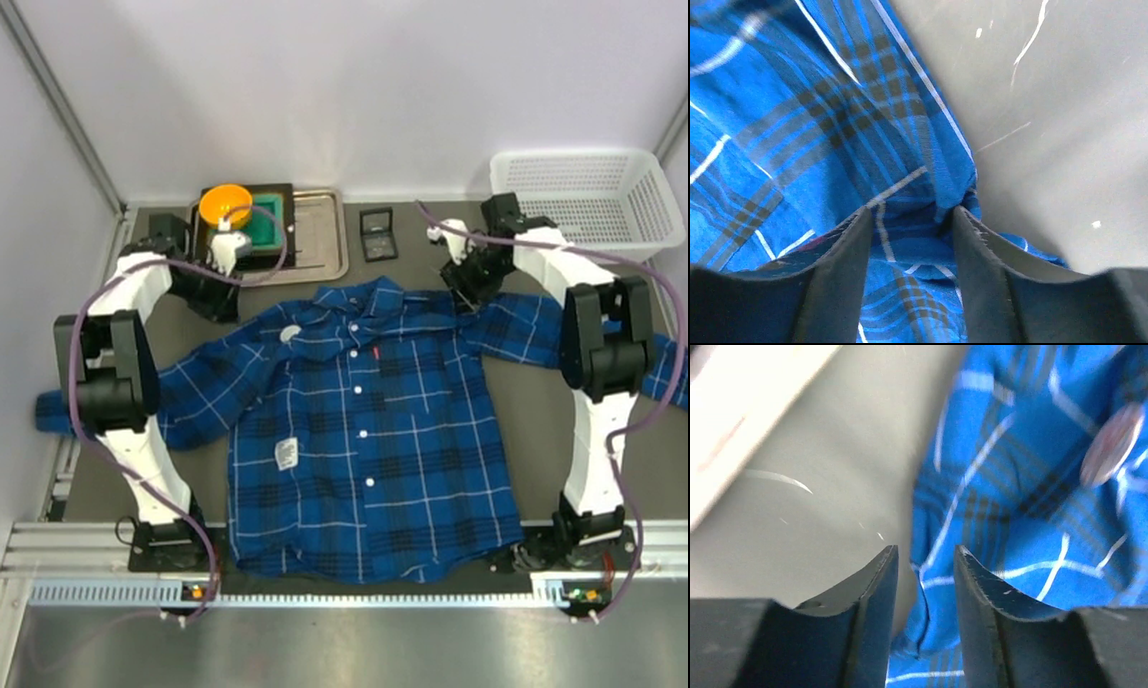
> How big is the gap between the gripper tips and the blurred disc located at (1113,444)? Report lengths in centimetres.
12.7
